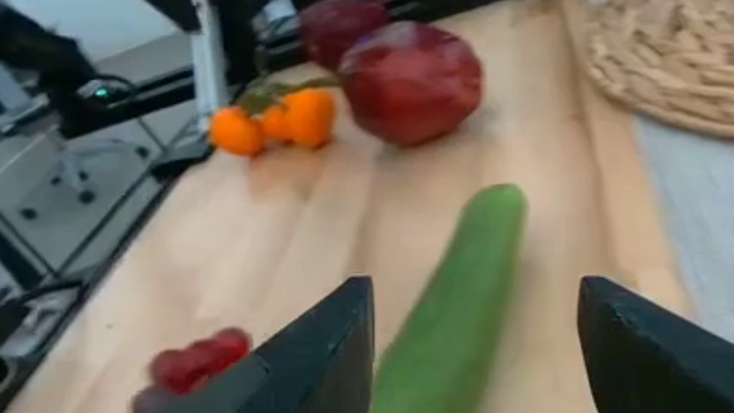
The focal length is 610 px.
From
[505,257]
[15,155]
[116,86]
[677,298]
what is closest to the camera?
[677,298]

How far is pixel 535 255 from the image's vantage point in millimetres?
272

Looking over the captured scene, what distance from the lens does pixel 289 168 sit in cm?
45.8

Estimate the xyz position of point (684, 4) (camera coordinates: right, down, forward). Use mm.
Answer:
(215, -137, 386)

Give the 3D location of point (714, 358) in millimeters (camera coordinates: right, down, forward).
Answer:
(42, 18, 69)

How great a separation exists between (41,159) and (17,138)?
16.2 centimetres

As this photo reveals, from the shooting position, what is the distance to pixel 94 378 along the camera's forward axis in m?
0.344

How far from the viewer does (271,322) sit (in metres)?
0.316

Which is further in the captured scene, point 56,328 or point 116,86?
point 116,86

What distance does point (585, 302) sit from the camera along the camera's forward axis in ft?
0.327

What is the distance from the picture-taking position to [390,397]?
20.2cm

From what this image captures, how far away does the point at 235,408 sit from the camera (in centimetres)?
6.2

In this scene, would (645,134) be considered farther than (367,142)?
No

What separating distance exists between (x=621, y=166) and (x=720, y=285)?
0.315 feet

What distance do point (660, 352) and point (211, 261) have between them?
34.8 centimetres

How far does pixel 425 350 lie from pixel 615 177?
0.145 metres

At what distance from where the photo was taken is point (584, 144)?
1.068 ft

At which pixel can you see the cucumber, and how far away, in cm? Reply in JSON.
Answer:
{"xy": [442, 337], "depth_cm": 21.7}
